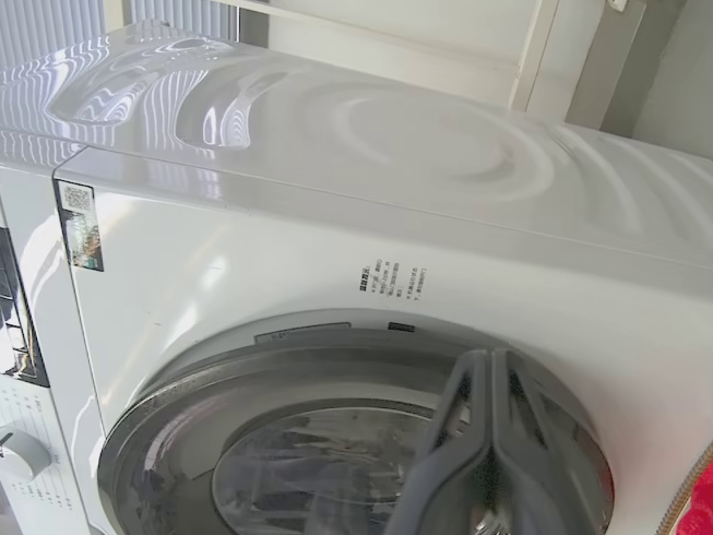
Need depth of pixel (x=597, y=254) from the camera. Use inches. I'd estimate 16.4 in.
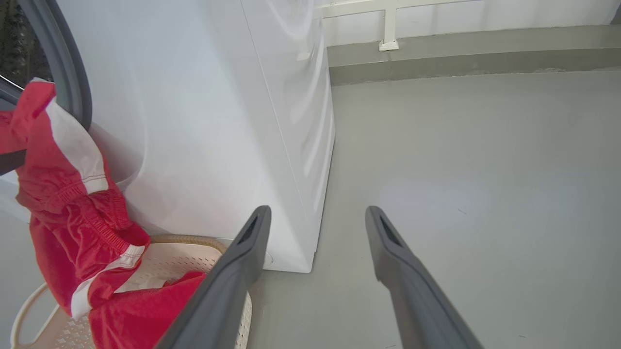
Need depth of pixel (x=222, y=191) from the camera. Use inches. I'd estimate 10.9 in.
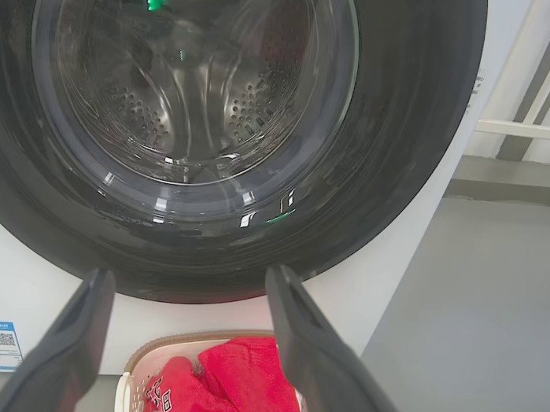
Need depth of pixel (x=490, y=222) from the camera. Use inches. I'd estimate 58.6 in.
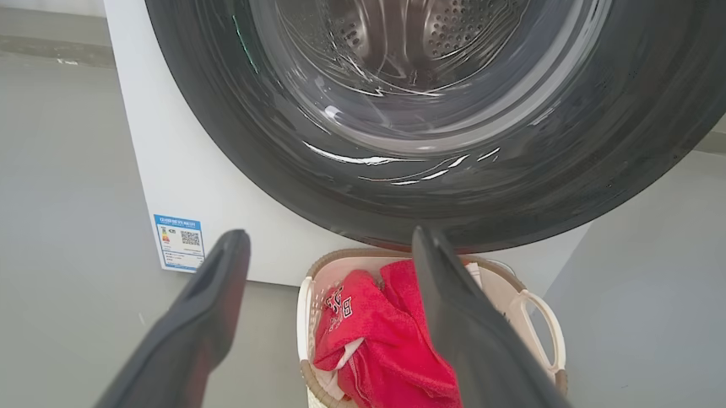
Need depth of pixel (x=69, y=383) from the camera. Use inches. I'd estimate 18.7 in.
